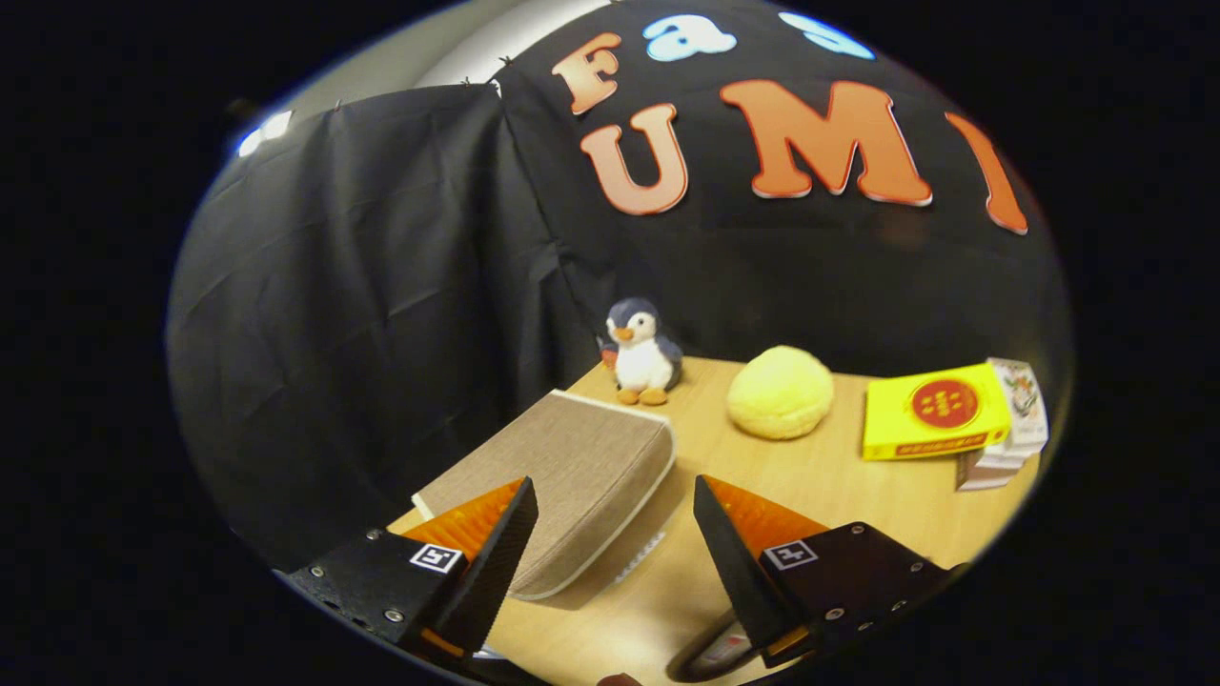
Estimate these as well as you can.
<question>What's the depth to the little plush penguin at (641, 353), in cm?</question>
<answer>64.7</answer>
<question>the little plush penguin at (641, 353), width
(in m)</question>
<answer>0.128</answer>
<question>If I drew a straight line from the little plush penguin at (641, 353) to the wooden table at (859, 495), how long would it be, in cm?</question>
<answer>50.8</answer>
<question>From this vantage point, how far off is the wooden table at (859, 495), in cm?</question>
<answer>29.0</answer>
